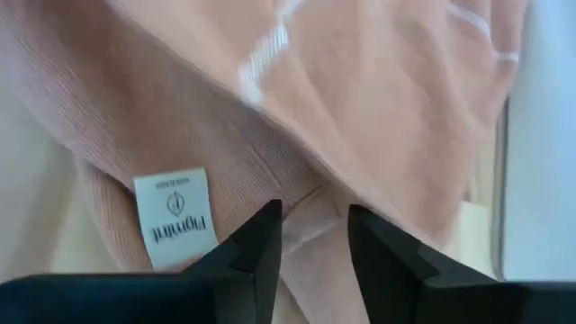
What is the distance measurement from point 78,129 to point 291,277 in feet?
0.33

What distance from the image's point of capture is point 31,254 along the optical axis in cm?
9.5

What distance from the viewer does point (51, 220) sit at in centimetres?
9.8

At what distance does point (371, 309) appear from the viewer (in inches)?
3.22

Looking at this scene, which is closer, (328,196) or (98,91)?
(98,91)

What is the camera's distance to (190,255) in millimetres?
109

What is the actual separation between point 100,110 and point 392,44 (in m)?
0.16

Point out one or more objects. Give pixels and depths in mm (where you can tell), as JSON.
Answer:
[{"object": "white label", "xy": [175, 216], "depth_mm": 108}, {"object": "cloth", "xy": [361, 117]}]

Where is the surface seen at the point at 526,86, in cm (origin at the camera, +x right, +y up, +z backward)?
(19.6, 6.3, -23.7)

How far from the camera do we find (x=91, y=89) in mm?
102

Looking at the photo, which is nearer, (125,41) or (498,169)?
(125,41)

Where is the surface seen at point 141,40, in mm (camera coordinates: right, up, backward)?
(-56, 47, -111)

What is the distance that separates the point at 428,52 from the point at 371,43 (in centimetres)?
4.3

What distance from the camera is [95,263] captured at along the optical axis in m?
0.10

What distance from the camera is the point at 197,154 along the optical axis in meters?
0.12

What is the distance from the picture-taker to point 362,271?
8.8 cm

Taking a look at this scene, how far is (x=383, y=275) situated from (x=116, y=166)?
95mm
